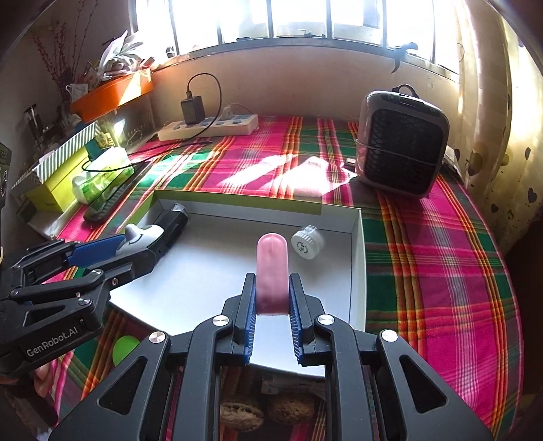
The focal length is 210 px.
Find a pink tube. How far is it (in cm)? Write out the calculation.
Position in the image: (272, 251)
Endpoints: (256, 274), (288, 274)
Size in the image = 288 − 256 = 32 px
True size ≈ 1.7 cm
Depth = focal length × true size ÷ size in the image = 210 × 1.7 ÷ 32 = 11.2 cm
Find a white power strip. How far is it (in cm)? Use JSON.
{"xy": [242, 124], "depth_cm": 39.2}
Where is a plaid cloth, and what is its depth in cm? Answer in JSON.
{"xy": [440, 284], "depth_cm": 15.5}
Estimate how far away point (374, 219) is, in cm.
22.0
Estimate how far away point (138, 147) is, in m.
0.458
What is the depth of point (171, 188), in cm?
28.9
